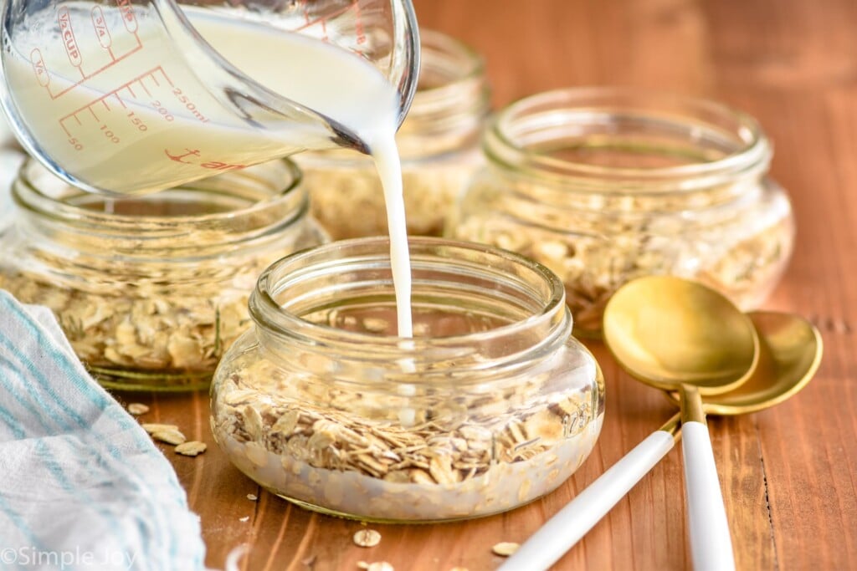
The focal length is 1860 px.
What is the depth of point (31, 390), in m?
0.511
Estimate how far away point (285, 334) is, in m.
0.491
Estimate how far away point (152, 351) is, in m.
0.545
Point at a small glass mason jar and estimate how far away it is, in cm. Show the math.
Position in the image: (406, 392)
Edge pixels: (214, 385), (602, 385)
Apparent size = 602 - 214 = 388 px
Physical size ~ 10.2 cm
Depth = focal length * physical size / apparent size = 1860 * 10.2 / 388 = 48.9 cm
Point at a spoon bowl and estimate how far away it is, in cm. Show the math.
Position in the image: (773, 366)
Edge pixels: (718, 415), (813, 325)
Apparent size = sqrt((813 - 718)**2 + (415 - 325)**2) = 131 px
Physical size ~ 3.9 cm
Depth = focal length * physical size / apparent size = 1860 * 3.9 / 131 = 55.4 cm
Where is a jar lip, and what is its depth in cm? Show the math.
Position in the image: (396, 344)
Edge pixels: (249, 300), (563, 293)
Apparent size = sqrt((563 - 249)**2 + (300 - 293)**2) = 314 px
Physical size ~ 8.5 cm
Depth = focal length * physical size / apparent size = 1860 * 8.5 / 314 = 50.4 cm
